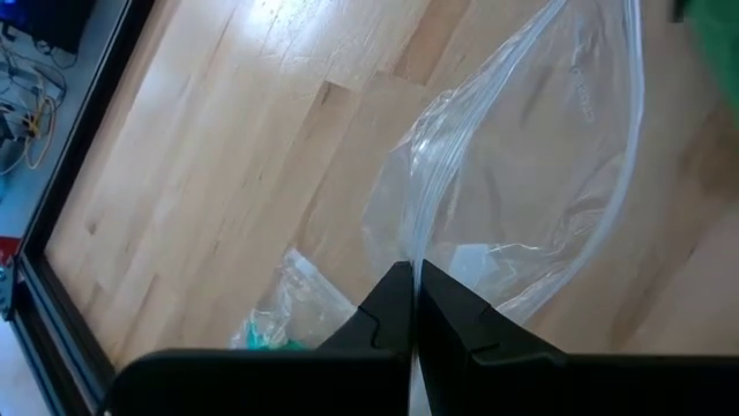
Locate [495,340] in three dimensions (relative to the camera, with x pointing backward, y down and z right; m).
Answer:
(-0.061, 0.021, 0.020)

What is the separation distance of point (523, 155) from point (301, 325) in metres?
0.179

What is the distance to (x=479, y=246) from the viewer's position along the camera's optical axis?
219mm

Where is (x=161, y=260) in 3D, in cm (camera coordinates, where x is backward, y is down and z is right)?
(-36.1, 4.8, -20.5)

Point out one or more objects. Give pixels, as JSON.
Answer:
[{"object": "clear plastic bag", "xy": [520, 197]}]

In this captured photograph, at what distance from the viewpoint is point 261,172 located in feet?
1.034

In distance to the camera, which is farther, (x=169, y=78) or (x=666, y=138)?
(x=169, y=78)

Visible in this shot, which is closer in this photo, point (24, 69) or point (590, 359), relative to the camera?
point (590, 359)

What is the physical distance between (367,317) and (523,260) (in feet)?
0.528

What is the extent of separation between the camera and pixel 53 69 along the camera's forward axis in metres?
2.644

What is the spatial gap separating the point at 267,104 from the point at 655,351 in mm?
314

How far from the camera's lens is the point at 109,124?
1.501 feet

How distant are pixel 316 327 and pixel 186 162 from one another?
22.5cm

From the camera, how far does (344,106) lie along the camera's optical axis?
0.284m

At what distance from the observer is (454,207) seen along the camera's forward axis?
230 mm

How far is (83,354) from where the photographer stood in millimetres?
377

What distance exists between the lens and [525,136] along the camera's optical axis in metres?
0.216

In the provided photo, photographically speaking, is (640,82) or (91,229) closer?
(640,82)
